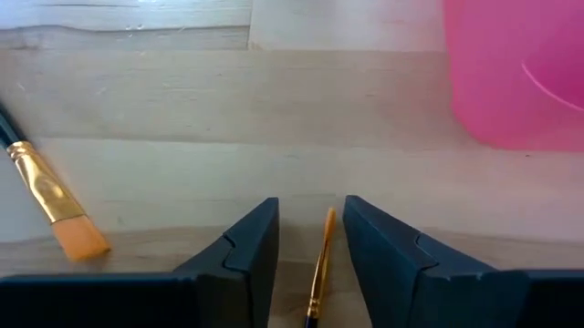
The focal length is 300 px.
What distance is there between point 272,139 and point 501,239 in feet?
0.294

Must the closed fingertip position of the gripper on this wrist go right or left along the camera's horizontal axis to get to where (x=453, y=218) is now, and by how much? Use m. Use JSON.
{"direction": "right", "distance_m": 0.048}

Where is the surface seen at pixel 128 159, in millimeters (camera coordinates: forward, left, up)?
(120, 66, 0)

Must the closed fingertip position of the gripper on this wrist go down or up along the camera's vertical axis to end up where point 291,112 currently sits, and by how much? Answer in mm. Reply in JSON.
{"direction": "up", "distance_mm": 38}

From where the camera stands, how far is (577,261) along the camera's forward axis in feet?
0.325

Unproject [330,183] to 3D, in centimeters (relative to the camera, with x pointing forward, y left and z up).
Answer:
(11.2, -1.5, -0.9)

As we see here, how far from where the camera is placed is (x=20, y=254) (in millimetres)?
114

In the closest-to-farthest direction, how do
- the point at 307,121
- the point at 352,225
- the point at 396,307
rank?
the point at 396,307, the point at 352,225, the point at 307,121

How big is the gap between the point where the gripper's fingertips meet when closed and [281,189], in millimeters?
16

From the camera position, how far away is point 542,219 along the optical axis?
103 millimetres

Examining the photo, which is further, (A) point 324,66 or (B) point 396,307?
(A) point 324,66

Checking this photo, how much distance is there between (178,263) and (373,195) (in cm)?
7.6

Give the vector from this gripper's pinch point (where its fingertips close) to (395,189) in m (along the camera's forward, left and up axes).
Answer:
(0.000, -0.028, 0.008)

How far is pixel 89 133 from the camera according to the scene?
124 mm

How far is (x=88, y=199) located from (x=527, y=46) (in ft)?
0.504

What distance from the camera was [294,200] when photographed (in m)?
0.111

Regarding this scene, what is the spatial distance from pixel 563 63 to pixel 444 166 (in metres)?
0.052

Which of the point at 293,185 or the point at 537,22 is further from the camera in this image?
the point at 293,185

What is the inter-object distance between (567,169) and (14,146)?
212 mm

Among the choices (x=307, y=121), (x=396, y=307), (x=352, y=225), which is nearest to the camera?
(x=396, y=307)

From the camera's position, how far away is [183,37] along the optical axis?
0.431 ft

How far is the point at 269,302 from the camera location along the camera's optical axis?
8.6 cm

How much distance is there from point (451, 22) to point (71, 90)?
16.5 cm

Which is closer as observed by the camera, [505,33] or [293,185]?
[505,33]

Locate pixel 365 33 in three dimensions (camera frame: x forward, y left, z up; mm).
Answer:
(125, -32, 54)

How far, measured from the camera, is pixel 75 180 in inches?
4.70

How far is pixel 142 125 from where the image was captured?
123mm
